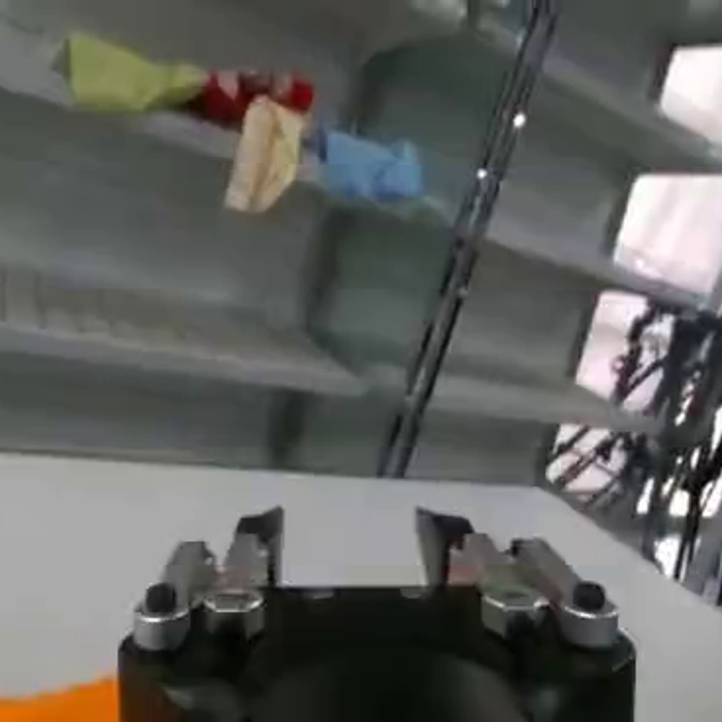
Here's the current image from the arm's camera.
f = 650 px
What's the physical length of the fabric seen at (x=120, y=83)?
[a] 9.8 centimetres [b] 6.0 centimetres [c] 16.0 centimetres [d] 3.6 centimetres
[c]
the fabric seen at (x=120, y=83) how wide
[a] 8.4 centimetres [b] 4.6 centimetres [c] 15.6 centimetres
[a]
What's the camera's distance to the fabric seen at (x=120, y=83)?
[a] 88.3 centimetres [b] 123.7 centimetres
[a]
